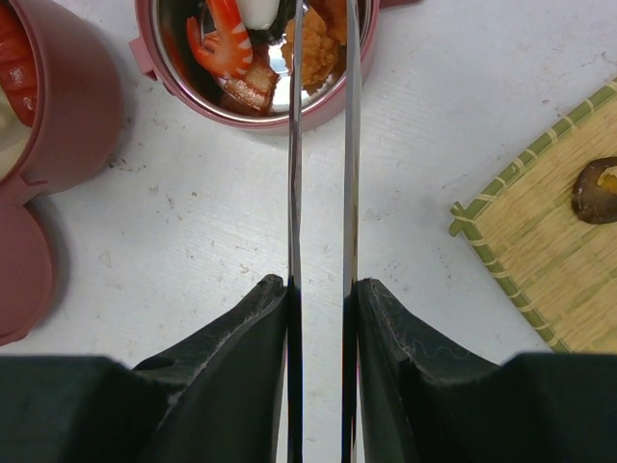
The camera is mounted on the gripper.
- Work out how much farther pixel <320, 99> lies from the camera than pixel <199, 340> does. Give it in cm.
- Pixel <320, 99> is 16.0 cm farther back.
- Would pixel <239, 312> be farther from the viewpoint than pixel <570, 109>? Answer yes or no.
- no
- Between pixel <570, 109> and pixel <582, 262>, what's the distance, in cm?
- The distance is about 11.0 cm.
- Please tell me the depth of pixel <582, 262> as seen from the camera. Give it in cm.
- Roughly 29.3 cm from the viewpoint.
